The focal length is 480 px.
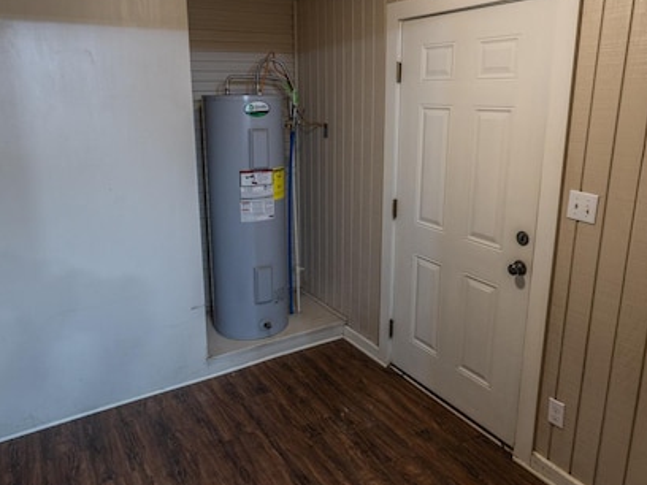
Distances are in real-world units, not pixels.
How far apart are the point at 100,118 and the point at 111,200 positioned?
0.41 meters

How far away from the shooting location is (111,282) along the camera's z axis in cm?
248

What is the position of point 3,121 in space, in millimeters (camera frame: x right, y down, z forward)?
(-1417, -540, 2065)

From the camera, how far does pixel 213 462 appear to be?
226 centimetres

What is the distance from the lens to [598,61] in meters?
1.66

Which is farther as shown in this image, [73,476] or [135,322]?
[135,322]

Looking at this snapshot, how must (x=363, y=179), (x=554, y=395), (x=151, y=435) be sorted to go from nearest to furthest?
1. (x=554, y=395)
2. (x=151, y=435)
3. (x=363, y=179)

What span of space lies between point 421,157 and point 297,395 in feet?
4.85

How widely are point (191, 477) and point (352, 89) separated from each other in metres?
2.25

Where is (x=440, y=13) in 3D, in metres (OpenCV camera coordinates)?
(0.55, -1.08, 2.20)

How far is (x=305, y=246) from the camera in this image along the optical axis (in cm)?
377

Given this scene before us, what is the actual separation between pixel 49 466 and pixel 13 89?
171 centimetres

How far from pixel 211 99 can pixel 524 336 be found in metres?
2.10

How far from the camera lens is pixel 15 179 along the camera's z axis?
214 centimetres

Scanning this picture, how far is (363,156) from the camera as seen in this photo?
9.56 feet

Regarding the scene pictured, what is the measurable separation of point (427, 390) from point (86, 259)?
1.96 m

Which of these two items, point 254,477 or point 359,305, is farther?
point 359,305

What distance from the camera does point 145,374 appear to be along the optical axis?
270cm

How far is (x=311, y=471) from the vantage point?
220cm

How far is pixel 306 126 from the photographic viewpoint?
342 cm

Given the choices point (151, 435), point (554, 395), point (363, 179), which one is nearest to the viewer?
point (554, 395)

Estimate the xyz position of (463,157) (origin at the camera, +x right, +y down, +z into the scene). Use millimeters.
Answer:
(665, -407, 2260)

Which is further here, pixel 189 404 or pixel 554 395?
pixel 189 404
